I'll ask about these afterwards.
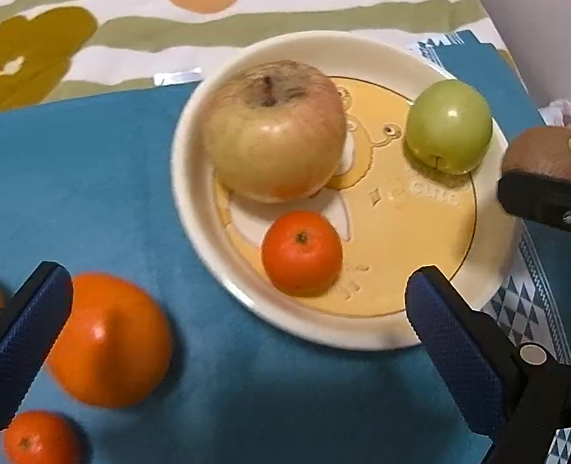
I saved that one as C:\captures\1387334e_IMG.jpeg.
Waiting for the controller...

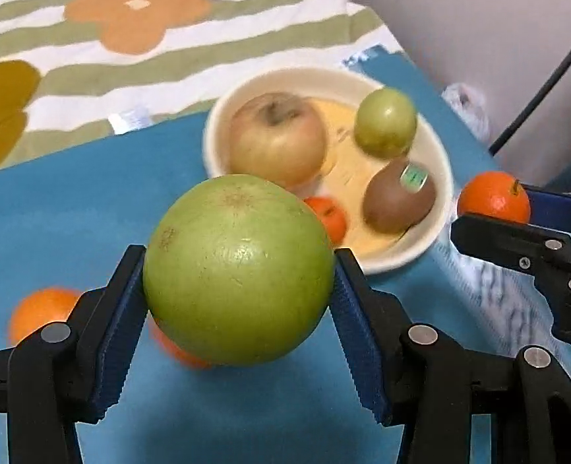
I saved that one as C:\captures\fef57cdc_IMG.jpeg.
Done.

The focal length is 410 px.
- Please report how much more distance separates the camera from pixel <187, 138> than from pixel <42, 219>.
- 2.5 inches
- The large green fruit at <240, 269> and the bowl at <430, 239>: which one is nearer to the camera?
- The large green fruit
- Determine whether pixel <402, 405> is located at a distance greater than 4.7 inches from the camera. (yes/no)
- No
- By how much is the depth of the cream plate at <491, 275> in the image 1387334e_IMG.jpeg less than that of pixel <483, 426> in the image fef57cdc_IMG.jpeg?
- 2.5 inches
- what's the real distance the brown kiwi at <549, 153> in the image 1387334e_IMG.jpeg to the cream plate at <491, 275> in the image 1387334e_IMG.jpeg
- 2.8 inches
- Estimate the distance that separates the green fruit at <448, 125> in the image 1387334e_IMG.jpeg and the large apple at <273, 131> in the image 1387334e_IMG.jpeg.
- 4.2 inches
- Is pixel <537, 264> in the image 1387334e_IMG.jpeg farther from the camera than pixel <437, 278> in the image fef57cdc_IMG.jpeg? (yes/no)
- No
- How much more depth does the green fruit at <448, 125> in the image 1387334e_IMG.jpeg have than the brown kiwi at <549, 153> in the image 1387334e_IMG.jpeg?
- 2.5 inches
